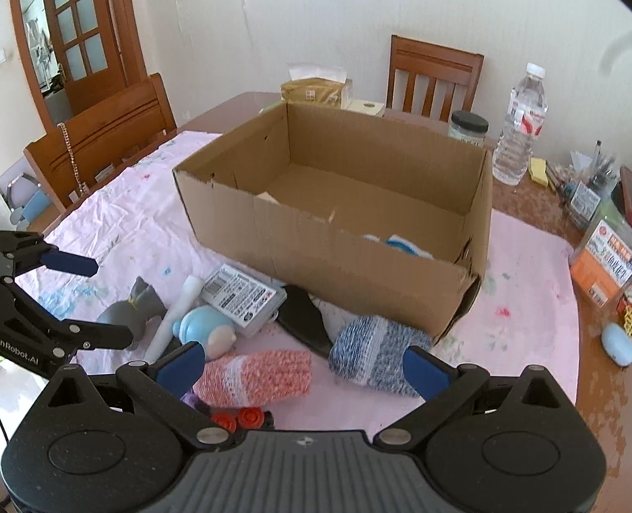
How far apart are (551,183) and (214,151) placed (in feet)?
1.952

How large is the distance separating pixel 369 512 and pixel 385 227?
1.161 feet

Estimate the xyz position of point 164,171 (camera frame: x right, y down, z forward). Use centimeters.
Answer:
(-26.1, -15.1, 47.7)

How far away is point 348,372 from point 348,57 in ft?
4.566

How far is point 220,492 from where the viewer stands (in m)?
0.036

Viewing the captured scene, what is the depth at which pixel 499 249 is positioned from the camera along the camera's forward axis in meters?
0.346

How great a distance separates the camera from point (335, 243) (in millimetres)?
224

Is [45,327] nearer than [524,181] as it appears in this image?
Yes

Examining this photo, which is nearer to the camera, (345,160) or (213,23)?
(345,160)

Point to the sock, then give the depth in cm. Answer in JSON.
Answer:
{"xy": [282, 374], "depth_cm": 19.1}

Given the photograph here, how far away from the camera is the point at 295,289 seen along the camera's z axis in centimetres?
29.4

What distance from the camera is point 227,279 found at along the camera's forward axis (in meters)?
0.299

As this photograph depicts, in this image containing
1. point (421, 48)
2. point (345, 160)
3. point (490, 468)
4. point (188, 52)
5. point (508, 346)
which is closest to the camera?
point (490, 468)

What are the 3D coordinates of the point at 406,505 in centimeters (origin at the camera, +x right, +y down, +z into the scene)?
(1.4, 3.7, 3.4)

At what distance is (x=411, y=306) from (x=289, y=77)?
4.965 ft

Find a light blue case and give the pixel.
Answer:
(618, 345)

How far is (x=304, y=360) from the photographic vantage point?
202 millimetres

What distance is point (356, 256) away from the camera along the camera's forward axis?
0.732 feet

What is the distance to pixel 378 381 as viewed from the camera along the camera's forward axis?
21.6 centimetres
